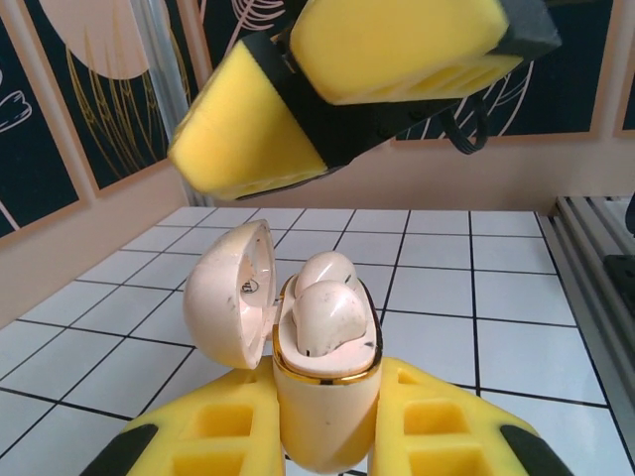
Prompt: If the arms must not cross, with one working from the image's left and the other from its right, which object goes to the right arm, the lid or the earbud seen at (329, 312)?
Options: the earbud | the lid
Response: the earbud

Prompt: A pointer held at the earbud seen at (329, 312) should indicate the lid. Which way in the image does it aim horizontally, left or right?
Options: left | right
Response: left

